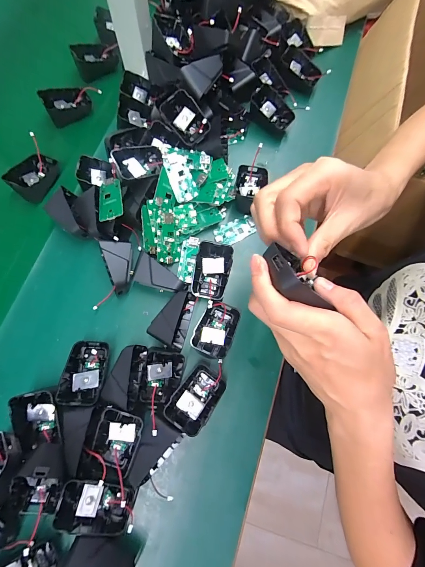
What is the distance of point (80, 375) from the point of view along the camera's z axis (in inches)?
12.58

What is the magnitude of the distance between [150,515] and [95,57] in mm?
664

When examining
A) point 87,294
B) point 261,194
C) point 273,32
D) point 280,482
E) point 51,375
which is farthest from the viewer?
point 280,482

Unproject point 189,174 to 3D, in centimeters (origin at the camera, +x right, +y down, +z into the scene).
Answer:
(-3.1, -14.9, 38.4)

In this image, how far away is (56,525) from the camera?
266 millimetres

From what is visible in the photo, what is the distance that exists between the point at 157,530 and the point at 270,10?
762mm

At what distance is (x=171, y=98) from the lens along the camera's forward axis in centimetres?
38.5

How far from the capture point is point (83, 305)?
370 millimetres

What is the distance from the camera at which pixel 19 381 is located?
1.089 feet

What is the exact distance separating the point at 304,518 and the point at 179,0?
1395 mm

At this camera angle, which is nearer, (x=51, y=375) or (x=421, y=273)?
(x=421, y=273)

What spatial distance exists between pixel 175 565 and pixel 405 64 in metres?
0.669

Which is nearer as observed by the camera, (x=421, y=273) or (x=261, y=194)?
(x=261, y=194)

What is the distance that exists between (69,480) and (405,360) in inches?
13.12

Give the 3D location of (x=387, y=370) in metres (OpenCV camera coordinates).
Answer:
(0.118, 0.059, 0.189)

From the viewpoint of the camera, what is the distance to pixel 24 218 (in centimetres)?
57.3

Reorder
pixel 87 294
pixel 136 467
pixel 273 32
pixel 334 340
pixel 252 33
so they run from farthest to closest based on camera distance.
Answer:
1. pixel 273 32
2. pixel 252 33
3. pixel 87 294
4. pixel 136 467
5. pixel 334 340

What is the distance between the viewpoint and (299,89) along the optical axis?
18.88 inches

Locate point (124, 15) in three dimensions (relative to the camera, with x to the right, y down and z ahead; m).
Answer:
(-0.114, -0.348, 0.363)

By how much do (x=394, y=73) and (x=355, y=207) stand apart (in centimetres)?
34.0

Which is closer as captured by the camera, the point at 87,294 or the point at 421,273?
the point at 421,273

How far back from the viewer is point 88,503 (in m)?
0.286

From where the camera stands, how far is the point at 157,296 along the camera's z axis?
36.7 centimetres
